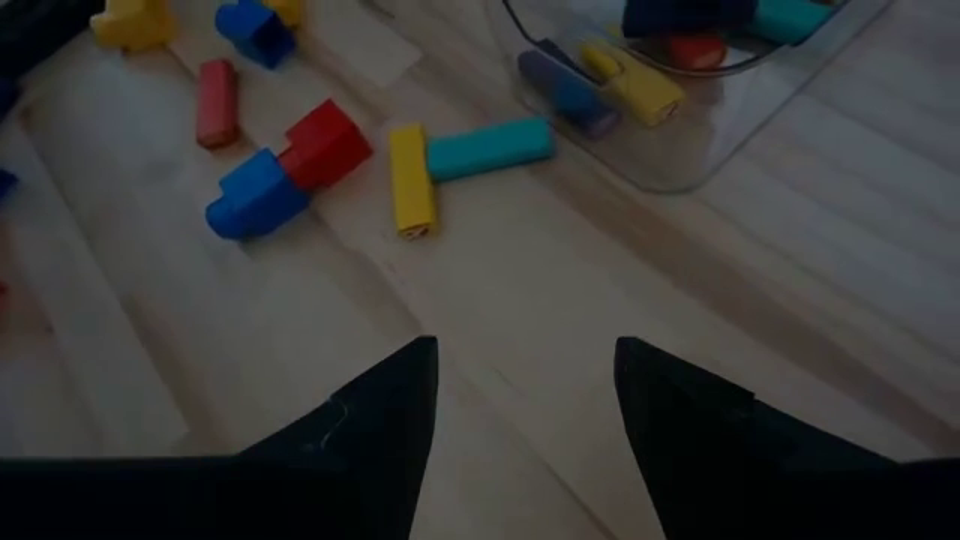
1. What displacement of the cyan block near (515, 143), in camera-frame left/right, up/down and forward/back, would make it coincide with the yellow long block near (414, 204)?
Options: 2.4 inches to the right, 1.5 inches up, 0.2 inches back | 2.4 inches to the right, 1.5 inches down, 0.2 inches back | 2.4 inches to the left, 1.5 inches up, 0.2 inches back | 2.4 inches to the left, 1.5 inches down, 0.2 inches back
2.4 inches to the left, 1.5 inches down, 0.2 inches back
2. Is the cyan block near (515, 143) too wide for fingers limited to a 0.6 inches opening?
Options: No | Yes
Yes
3. Suppose the fingers open to 2 inches. Is the yellow long block near (414, 204) narrow enough to slip between them?
Options: Yes | No
Yes
